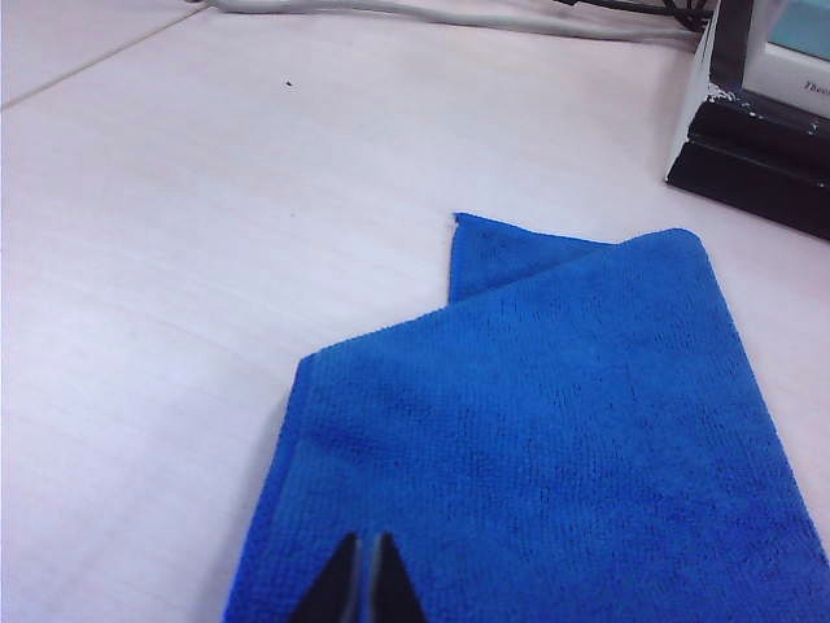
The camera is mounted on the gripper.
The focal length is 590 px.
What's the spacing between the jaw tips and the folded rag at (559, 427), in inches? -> The folded rag at (559, 427) is 4.4 in away.
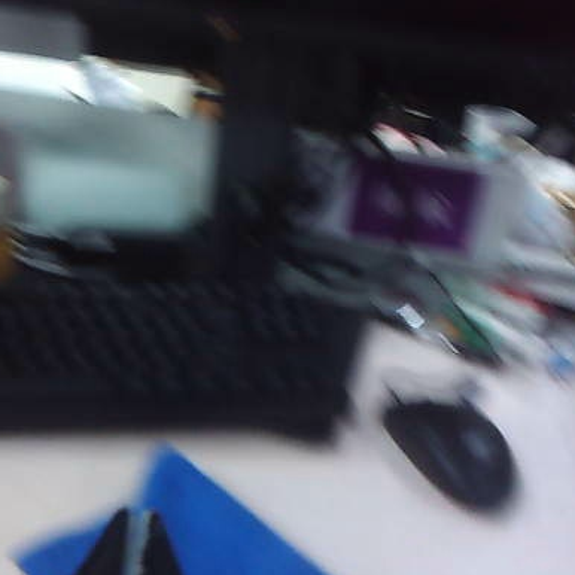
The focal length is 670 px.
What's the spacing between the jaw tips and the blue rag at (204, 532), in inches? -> The blue rag at (204, 532) is 11.9 in away.
